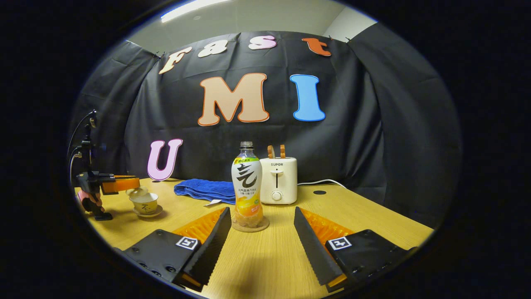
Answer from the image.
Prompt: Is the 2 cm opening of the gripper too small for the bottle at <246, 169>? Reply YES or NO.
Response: YES

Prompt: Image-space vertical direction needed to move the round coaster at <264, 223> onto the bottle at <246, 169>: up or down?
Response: up

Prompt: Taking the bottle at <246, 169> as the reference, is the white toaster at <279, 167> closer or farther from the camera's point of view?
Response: farther

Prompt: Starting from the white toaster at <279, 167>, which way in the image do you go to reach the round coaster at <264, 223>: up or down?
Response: down

